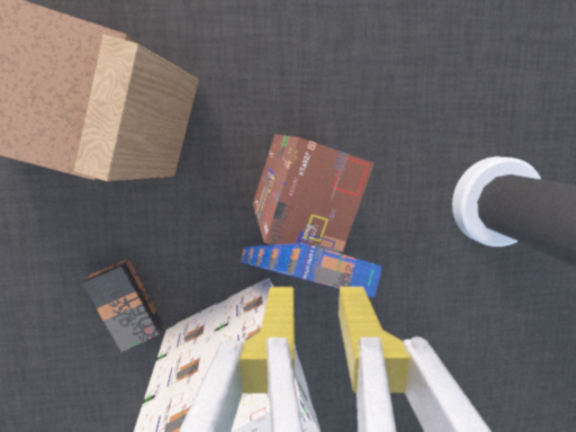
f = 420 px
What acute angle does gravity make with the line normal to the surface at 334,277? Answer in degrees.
17°
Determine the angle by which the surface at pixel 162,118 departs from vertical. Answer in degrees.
16°
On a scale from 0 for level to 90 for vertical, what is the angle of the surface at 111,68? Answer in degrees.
16°
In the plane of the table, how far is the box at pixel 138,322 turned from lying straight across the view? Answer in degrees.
68°
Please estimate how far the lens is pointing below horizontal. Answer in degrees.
76°
